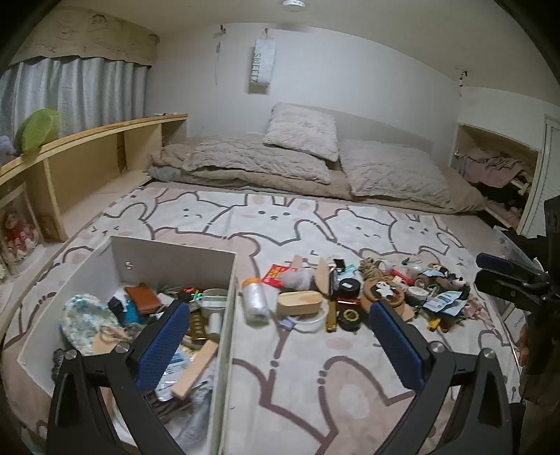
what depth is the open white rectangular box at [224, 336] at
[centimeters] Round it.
~21 centimetres

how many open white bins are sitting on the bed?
just one

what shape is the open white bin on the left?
rectangular, like an open box

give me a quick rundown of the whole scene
It's a bedroom with a bed covered in a pale sheet with a dark swirly floral print, and pillows and a grey-brown blanket at the far end. An open white bin full of mixed items sits on the left, and a pile of small objects is spread across the middle and right. Dark gripper parts show along the bottom and right edges.

